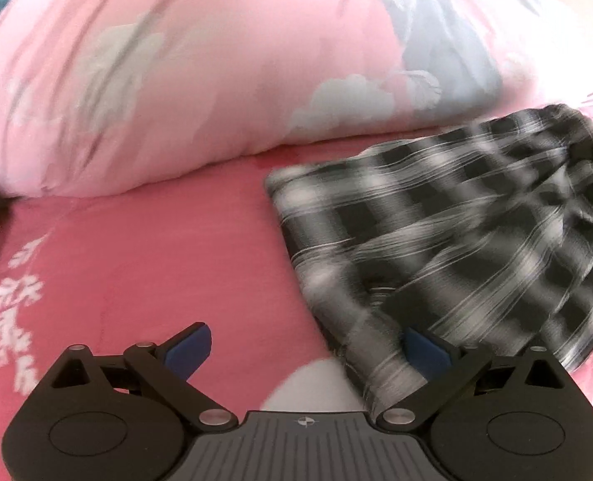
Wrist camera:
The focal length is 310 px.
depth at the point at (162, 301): 20.2 centimetres
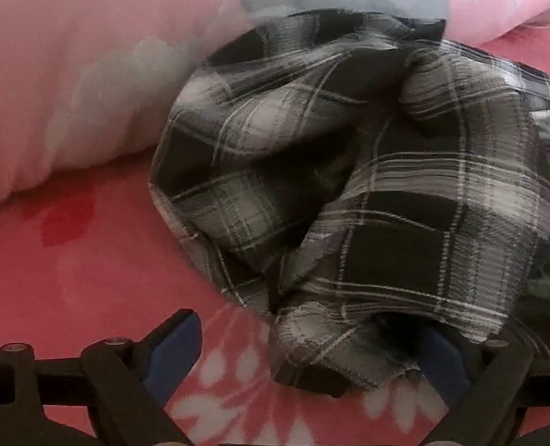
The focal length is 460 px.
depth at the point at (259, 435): 15.7 centimetres
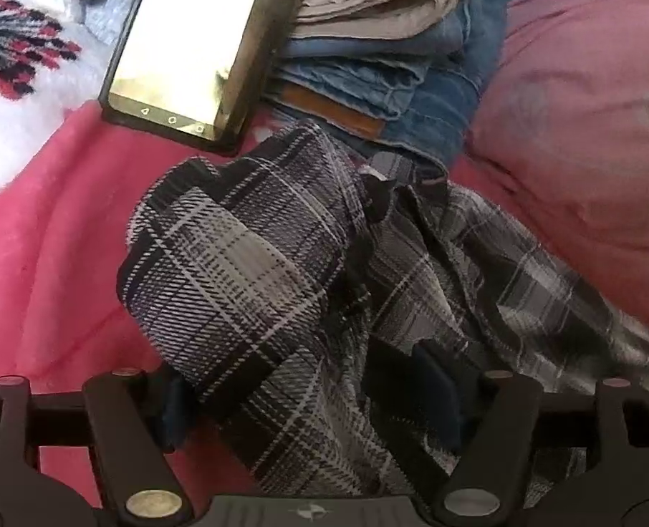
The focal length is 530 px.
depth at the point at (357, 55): 28.7 centimetres
